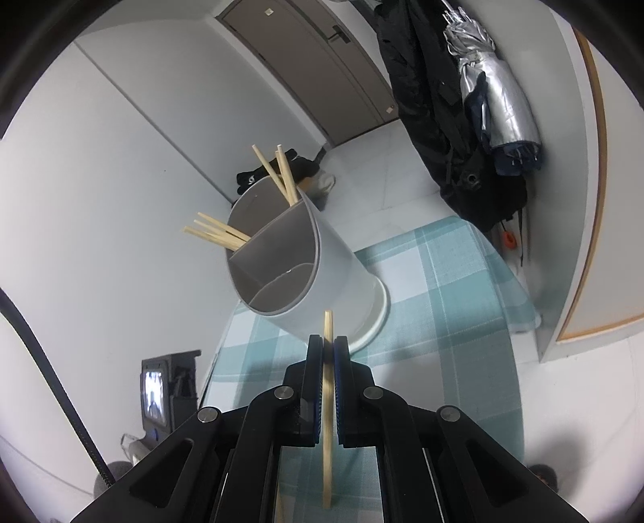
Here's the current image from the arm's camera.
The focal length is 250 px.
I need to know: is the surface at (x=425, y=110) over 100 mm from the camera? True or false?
true

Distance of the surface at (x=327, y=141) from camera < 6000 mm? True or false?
true

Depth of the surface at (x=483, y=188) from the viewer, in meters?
approx. 0.289 m

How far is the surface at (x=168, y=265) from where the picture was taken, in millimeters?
approx. 972 mm

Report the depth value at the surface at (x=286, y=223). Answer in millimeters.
approx. 219 mm

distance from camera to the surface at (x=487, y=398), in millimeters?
approx. 149 mm

